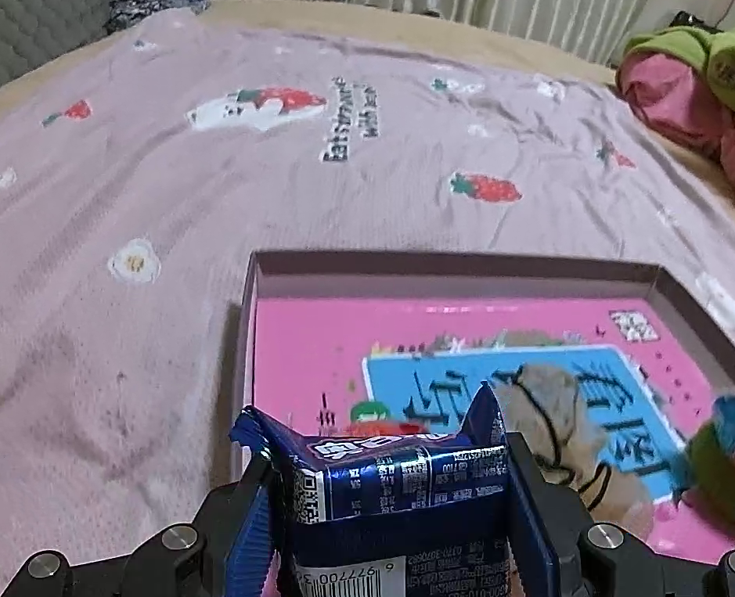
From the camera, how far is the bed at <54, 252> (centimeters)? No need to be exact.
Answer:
Looks like 27 cm.
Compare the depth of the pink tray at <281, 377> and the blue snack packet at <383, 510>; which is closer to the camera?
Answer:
It's the blue snack packet.
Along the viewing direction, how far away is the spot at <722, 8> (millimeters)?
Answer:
Depth: 2165 mm.
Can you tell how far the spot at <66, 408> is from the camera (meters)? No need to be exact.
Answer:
Roughly 0.20 m from the viewpoint.
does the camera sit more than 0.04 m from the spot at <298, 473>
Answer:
Yes.
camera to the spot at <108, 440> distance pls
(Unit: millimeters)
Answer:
Looks like 198 mm.
